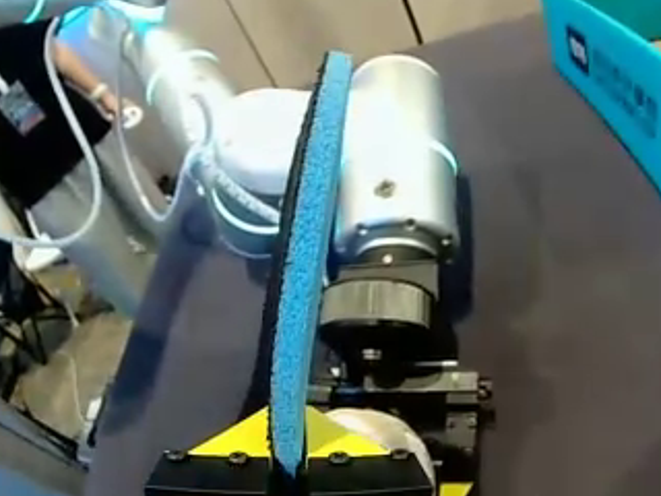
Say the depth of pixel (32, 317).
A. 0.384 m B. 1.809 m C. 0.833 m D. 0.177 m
B

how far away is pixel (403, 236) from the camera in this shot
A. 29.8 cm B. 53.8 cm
A

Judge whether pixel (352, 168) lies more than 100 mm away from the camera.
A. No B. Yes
B

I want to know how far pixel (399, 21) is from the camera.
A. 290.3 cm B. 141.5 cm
B

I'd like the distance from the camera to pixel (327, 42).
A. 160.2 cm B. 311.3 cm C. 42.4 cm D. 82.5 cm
A

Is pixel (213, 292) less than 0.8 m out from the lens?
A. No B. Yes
B

